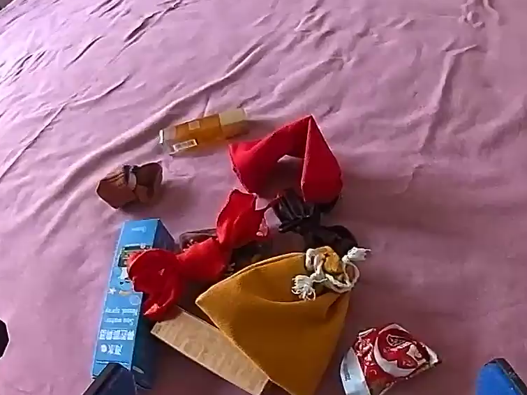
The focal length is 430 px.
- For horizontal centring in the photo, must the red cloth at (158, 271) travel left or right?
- right
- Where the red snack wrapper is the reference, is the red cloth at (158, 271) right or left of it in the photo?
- left
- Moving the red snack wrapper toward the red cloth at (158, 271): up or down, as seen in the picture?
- up
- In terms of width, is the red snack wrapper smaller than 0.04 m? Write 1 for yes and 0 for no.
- 0
